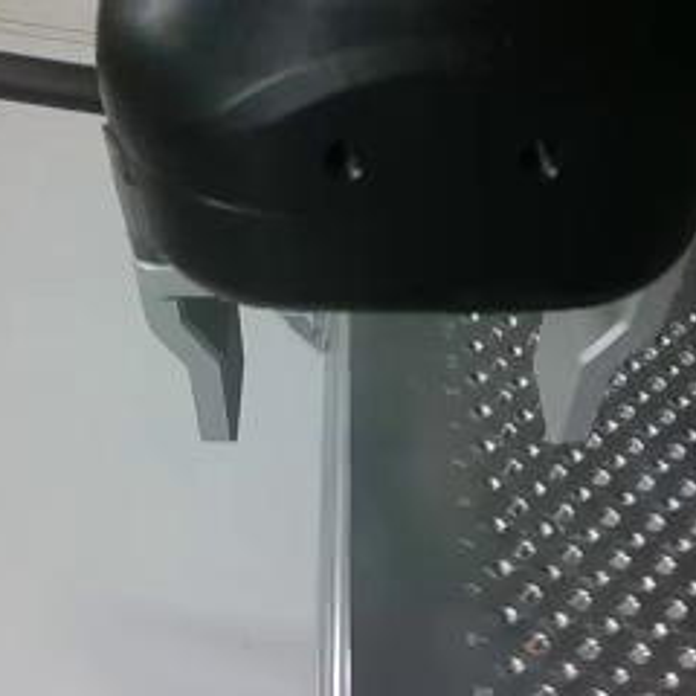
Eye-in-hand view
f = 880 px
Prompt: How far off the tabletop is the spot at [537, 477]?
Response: 16 mm

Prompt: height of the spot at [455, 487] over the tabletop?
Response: 16 mm

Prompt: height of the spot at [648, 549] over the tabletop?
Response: 15 mm

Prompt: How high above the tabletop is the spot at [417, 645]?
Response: 15 mm

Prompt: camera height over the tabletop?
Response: 321 mm

